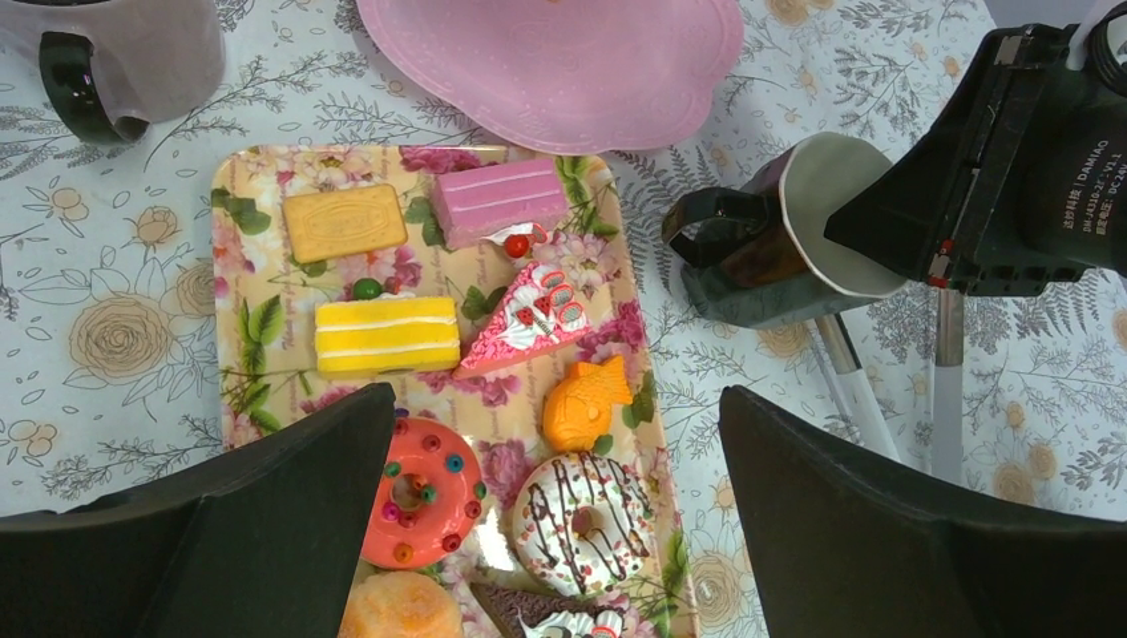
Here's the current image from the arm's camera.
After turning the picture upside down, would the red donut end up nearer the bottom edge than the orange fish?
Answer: no
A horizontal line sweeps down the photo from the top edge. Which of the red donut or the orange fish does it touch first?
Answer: the orange fish
